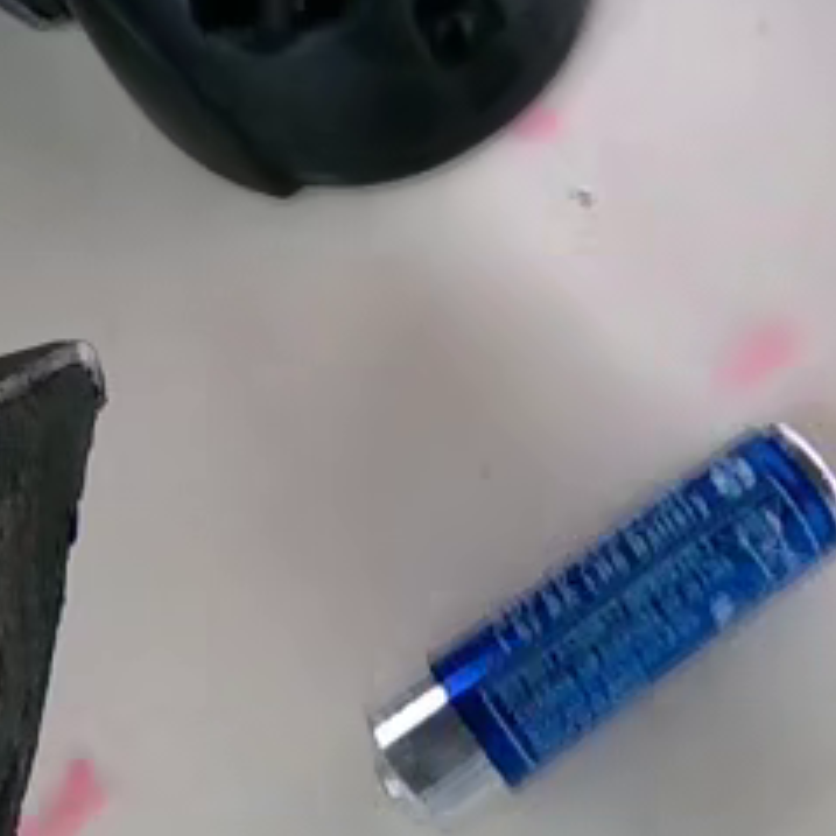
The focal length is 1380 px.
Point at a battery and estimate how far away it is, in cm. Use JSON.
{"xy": [519, 687], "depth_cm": 12.7}
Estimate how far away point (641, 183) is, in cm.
15.7
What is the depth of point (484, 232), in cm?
15.7
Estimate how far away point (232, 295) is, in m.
0.157
